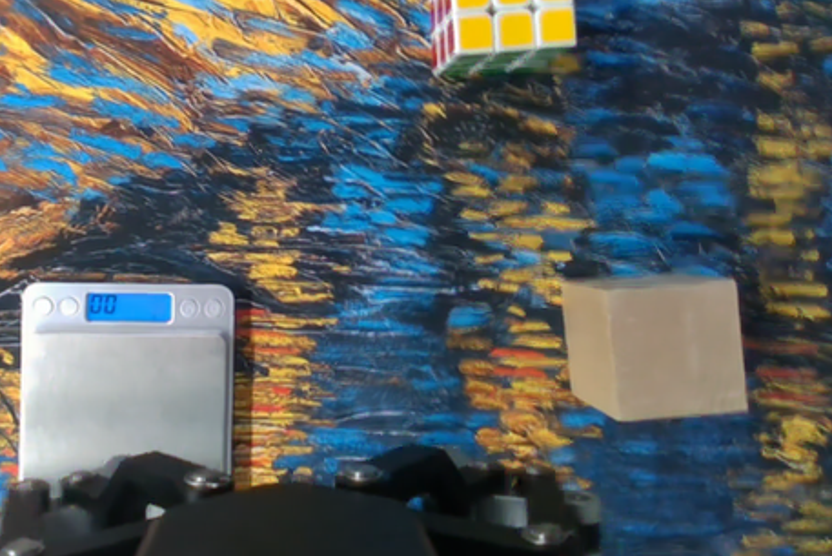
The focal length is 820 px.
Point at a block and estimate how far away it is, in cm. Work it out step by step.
Pixel: (650, 325)
Opposite edges: (568, 353), (741, 340)
Apparent size = √((741 - 568)² + (353 - 340)²) = 173 px
True size ≈ 7.8 cm
Distance from the camera = focal length · true size / apparent size = 820 · 7.8 / 173 = 37.0 cm
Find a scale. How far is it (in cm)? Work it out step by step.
Pixel: (124, 341)
Opposite edges: (22, 387), (231, 390)
Apparent size = √((231 - 22)² + (390 - 387)²) = 209 px
True size ≈ 10.3 cm
Distance from the camera = focal length · true size / apparent size = 820 · 10.3 / 209 = 40.4 cm
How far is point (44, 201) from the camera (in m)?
0.422
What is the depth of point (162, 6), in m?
0.424
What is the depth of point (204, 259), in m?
0.423
